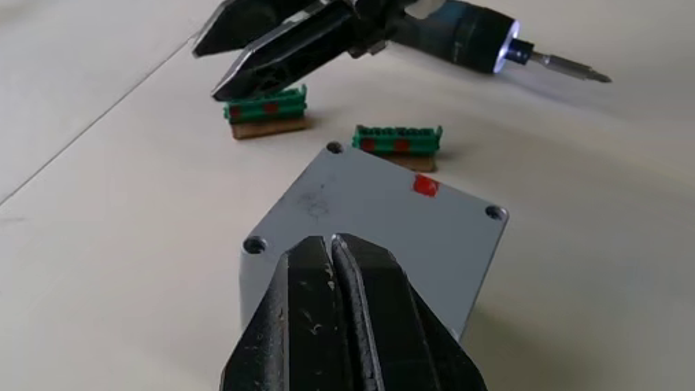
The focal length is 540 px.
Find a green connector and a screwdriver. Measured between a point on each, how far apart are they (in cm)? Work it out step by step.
Green connector: at (283, 104), depth ≈ 30.7 cm
Screwdriver: at (472, 36), depth ≈ 35.2 cm
Offset across the image ≈ 13.6 cm
Depth offset = 35.2 - 30.7 = 4.5 cm
Total distance = √(offset across the image² + depth offset²) = √(13.6² + 4.5²) = 14.3 cm
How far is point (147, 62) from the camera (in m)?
0.355
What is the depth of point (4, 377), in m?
0.206
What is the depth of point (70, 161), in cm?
28.9
